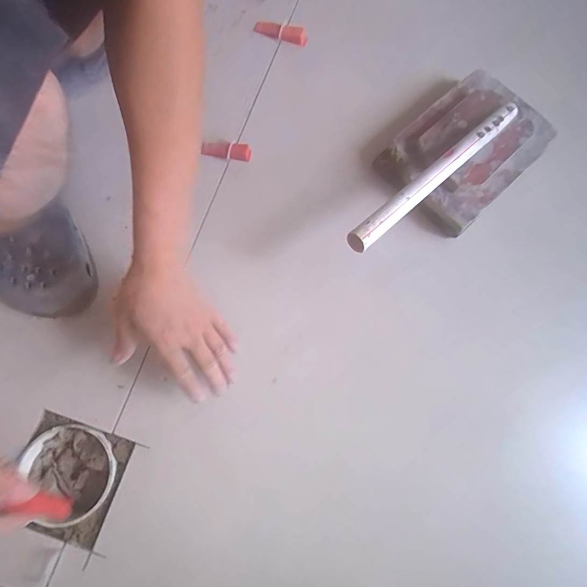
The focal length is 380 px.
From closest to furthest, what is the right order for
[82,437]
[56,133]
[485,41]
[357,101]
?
[56,133] → [82,437] → [485,41] → [357,101]

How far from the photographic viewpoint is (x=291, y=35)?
60.2cm

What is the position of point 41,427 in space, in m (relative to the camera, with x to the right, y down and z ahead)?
(-0.306, 0.162, 0.462)

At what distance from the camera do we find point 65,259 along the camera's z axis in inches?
18.48

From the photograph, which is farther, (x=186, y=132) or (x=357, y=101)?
(x=357, y=101)

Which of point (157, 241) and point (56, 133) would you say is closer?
point (56, 133)

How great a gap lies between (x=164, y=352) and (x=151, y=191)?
0.161 m

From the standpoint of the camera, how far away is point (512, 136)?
52.6 centimetres

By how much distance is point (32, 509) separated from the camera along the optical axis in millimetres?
371

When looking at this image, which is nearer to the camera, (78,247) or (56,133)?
(56,133)

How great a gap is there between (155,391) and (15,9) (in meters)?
0.415

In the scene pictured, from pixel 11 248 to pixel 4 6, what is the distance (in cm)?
38.6

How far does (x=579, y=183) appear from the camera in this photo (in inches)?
21.59

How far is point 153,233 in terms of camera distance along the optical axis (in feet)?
1.154

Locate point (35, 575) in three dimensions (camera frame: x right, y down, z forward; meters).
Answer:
(-0.284, 0.311, 0.418)

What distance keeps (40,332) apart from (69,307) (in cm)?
7.2

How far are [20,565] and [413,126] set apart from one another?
2.376ft

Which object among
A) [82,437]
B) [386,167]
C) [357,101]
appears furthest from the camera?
[357,101]

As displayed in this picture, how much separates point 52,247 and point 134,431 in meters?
0.246

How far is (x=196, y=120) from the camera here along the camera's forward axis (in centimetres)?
33.3

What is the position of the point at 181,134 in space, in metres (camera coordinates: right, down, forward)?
(-0.097, -0.138, 0.332)

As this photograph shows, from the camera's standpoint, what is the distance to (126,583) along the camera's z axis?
42.0cm

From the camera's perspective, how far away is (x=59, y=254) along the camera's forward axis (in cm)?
46.7
